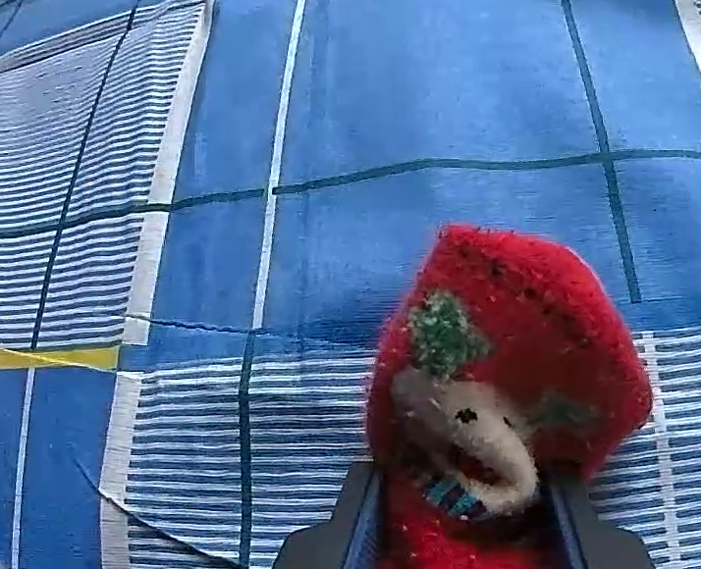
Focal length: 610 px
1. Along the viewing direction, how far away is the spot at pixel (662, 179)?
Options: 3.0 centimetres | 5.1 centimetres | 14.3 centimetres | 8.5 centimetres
14.3 centimetres
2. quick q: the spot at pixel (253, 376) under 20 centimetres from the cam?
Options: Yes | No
Yes
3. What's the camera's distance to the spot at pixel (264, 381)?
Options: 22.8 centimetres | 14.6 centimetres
14.6 centimetres
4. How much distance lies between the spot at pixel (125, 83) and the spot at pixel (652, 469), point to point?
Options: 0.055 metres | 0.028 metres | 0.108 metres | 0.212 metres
0.212 metres
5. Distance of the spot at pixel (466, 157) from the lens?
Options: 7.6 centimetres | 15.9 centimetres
15.9 centimetres
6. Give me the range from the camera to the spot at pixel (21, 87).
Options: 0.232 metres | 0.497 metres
0.232 metres
